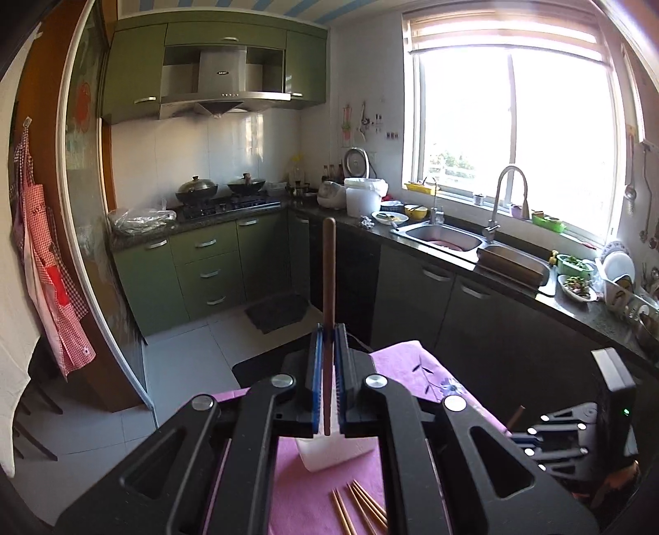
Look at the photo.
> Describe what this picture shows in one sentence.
A black gripper holds a brown stick upright over a table with a pink cloth in a kitchen with green cabinets, a stove and a sink by a bright window.
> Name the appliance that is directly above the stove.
The range hood
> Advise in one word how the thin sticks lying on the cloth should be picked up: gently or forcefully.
Gently
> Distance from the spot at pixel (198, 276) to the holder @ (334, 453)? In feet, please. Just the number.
5.1
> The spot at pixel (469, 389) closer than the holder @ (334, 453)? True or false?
False
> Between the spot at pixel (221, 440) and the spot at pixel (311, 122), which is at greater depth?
spot at pixel (311, 122)
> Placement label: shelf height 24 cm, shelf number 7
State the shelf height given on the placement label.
The shelf height on the label is 24 cm.
